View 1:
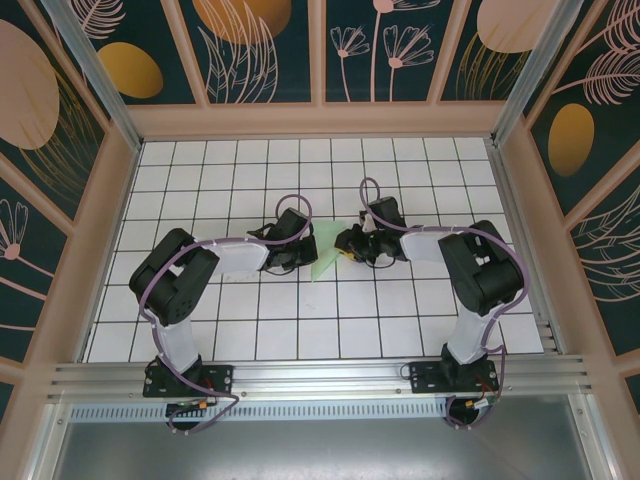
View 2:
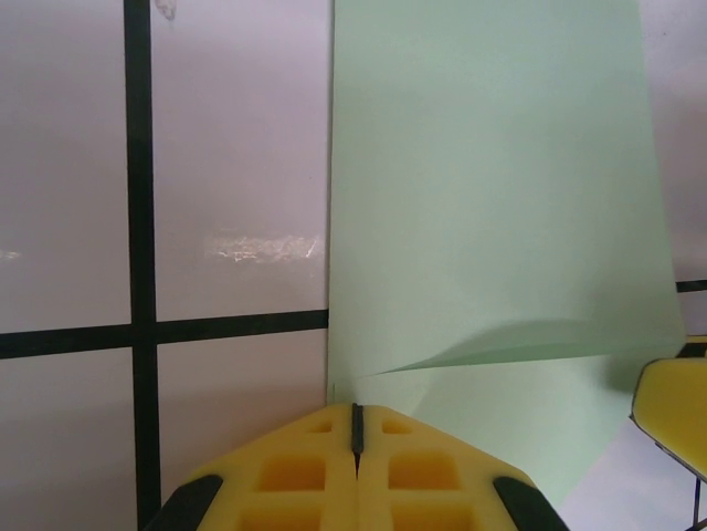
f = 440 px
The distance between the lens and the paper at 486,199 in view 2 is 10.9 centimeters.
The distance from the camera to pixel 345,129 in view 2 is 9.0 centimeters.
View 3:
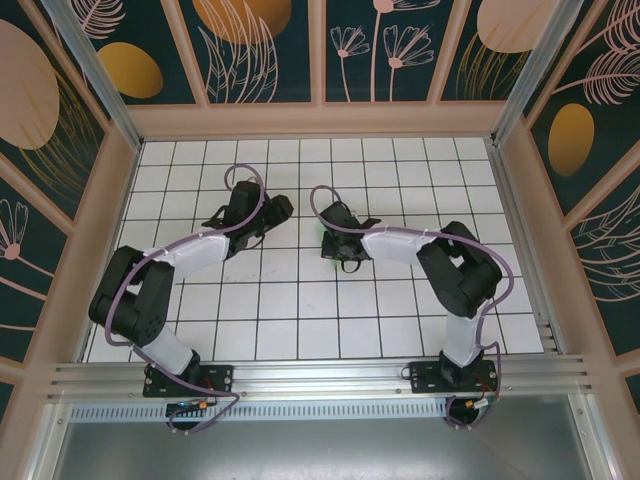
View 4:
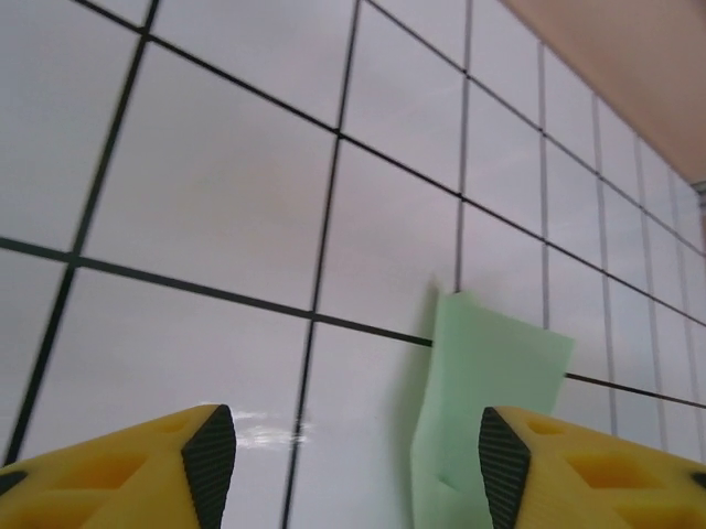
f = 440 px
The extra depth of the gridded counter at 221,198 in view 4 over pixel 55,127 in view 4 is 3.3 centimeters.
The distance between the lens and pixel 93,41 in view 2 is 6.8 centimeters.
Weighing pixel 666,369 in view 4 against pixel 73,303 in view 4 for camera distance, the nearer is pixel 73,303 in view 4.
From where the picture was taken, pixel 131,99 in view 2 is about 7.2 centimeters away.
